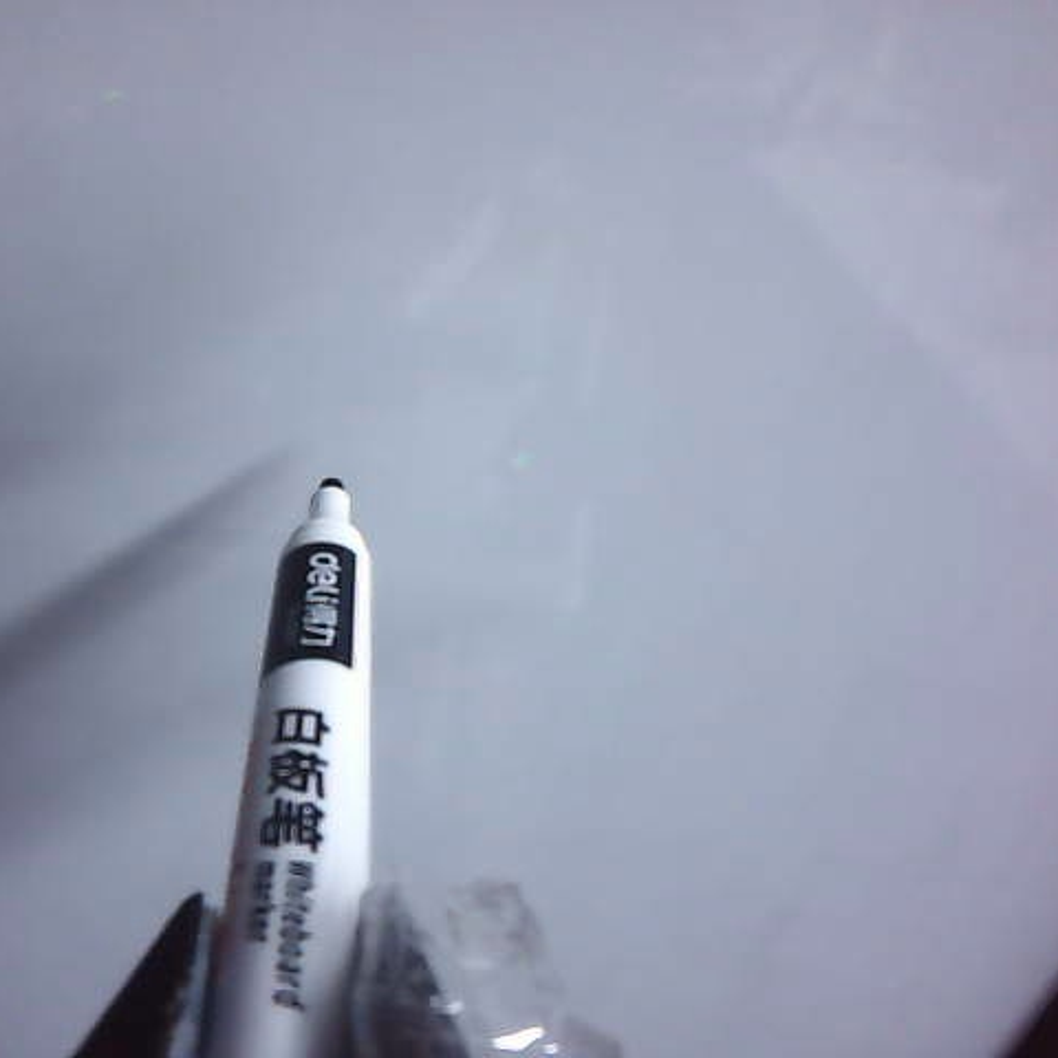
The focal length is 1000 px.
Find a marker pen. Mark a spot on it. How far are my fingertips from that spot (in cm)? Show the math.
Where the fingertips would meet: pixel (295, 916), depth ≈ 9.6 cm
Marker pen: pixel (300, 860), depth ≈ 9.4 cm
Forward = object depth − fingertip depth = 9.4 − 9.6 = -0.2 cm
Right of the fingertips ≈ 0.1 cm
Down from the fingertips ≈ -0.6 cm
Total distance = √(forward² + right² + down²) = √((-0.2)² + 0.1² + (-0.6)²) = 0.6 cm
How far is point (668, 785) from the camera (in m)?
0.27
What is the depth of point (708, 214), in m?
0.19
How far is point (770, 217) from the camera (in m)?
0.18
